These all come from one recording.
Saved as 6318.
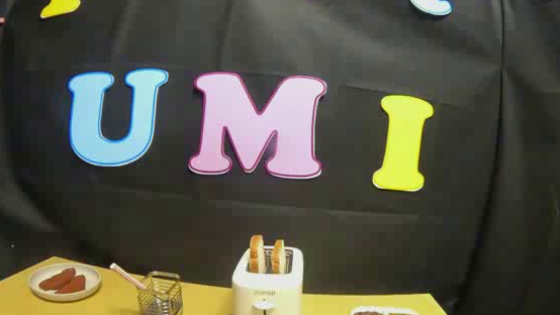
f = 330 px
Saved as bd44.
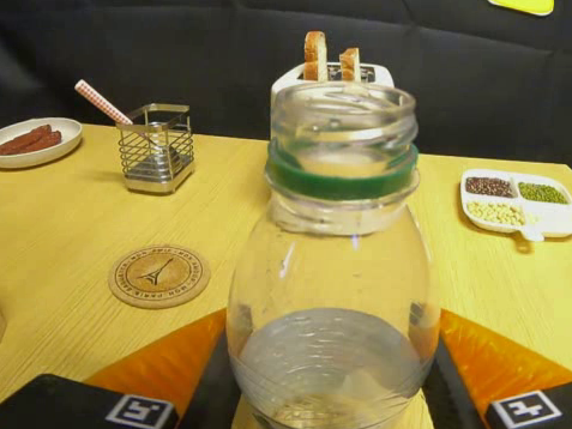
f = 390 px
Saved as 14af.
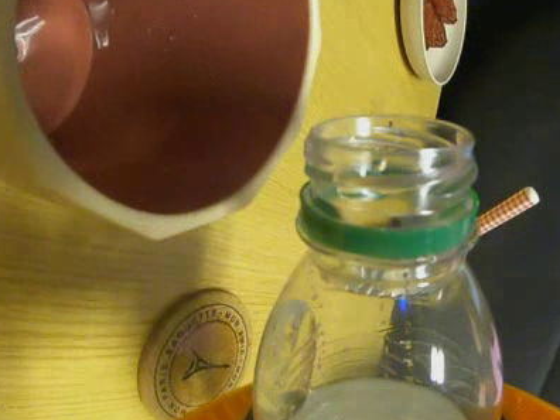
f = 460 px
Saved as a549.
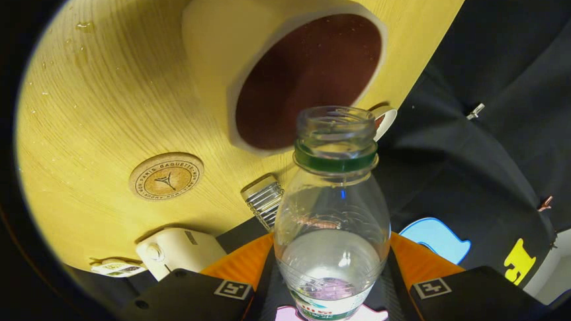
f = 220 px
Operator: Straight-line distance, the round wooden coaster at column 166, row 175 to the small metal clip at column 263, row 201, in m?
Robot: 0.197 m
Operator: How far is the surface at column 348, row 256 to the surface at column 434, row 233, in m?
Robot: 0.687 m
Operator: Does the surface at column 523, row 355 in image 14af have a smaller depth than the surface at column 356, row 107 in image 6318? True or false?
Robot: True
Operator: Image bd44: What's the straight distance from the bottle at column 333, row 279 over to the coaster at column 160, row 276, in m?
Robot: 0.243 m
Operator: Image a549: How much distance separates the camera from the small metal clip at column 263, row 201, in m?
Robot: 0.381 m
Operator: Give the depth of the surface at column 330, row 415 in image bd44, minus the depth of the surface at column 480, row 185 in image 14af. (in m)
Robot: -0.493 m
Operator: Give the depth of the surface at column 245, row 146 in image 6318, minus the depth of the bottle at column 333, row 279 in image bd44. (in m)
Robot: 0.741 m
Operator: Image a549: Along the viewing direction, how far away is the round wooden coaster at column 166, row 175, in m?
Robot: 0.220 m
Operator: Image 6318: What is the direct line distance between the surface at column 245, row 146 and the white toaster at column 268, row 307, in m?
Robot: 0.478 m
